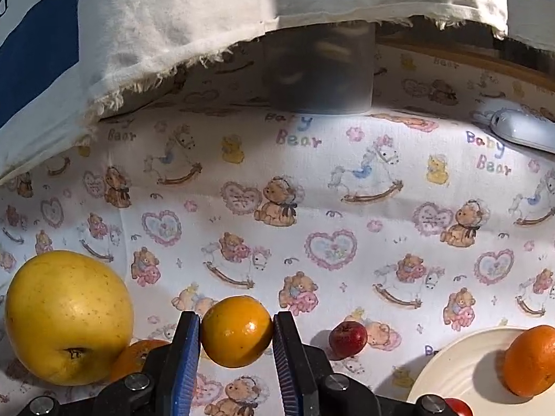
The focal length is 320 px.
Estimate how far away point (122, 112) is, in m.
0.24
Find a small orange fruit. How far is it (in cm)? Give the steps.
Position in the image: (237, 329)
Edges: (209, 357), (262, 305)
Apparent span = √((262 − 209)² + (357 − 305)²) = 74 px
Physical span ≈ 2.8 cm
Distance from the camera = focal length × physical span / apparent span = 320 × 2.8 / 74 = 12.1 cm
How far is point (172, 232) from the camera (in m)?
0.25
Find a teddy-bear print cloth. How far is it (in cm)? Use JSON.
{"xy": [400, 221], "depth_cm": 19.2}
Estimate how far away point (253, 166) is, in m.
0.20
